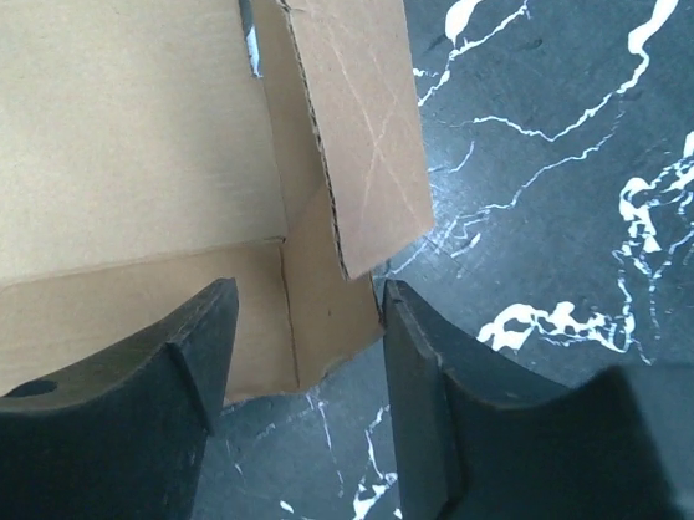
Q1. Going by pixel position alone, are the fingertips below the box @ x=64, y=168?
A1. Yes.

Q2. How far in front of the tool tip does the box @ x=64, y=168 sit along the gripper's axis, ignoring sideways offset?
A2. About 6.5 cm along the axis.

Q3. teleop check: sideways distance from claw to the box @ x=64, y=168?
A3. Something like 9.3 cm to the left.

